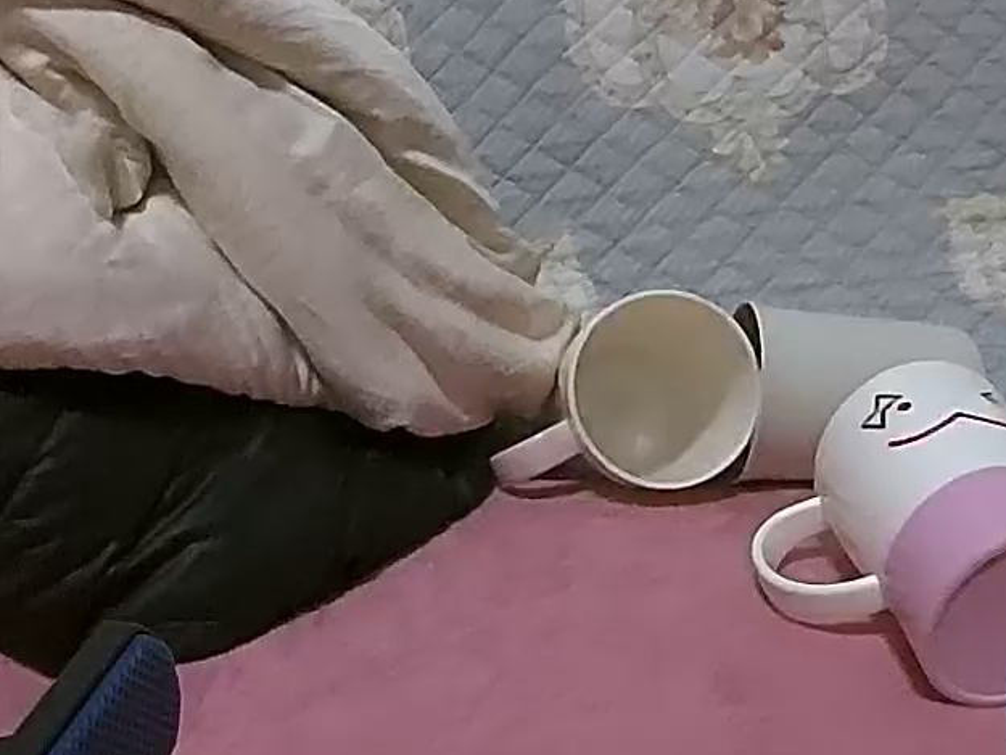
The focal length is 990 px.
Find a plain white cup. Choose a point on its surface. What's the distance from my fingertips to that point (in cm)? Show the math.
Where the fingertips would meet: at (584, 602), depth: about 13.1 cm
Plain white cup: at (659, 379), depth: about 41.3 cm
Ahead = object depth - fingertip depth = 41.3 - 13.1 = 28.2 cm
Right of the fingertips: about 3.1 cm
Down from the fingertips: about -2.0 cm
Straight-line distance = sqrt(ahead^2 + right^2 + down^2) = sqrt(28.2^2 + 3.1^2 + (-2.0)^2) = 28.4 cm
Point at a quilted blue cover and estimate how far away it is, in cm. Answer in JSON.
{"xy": [990, 87], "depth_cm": 54.5}
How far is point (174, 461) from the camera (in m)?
0.300
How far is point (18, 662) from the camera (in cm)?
28.3
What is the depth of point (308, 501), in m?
0.328
